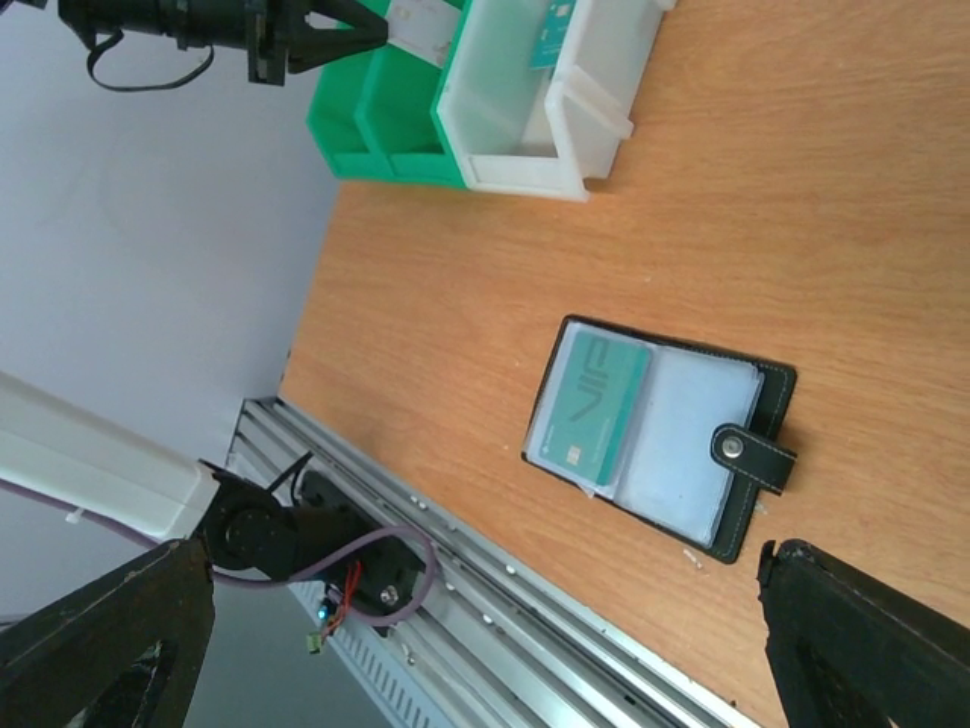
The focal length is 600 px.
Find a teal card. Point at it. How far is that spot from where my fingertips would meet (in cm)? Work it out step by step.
Where the fingertips would meet: pixel (484, 571), depth ≈ 9.5 cm
Teal card: pixel (603, 372), depth ≈ 36.6 cm
Forward = object depth - fingertip depth = 36.6 - 9.5 = 27.1 cm
Right of the fingertips ≈ 7.5 cm
Down from the fingertips ≈ -2.6 cm
Straight-line distance = √(forward² + right² + down²) = √(27.1² + 7.5² + (-2.6)²) = 28.2 cm
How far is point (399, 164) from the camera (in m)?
0.529
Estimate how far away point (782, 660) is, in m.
0.088
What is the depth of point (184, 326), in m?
0.704
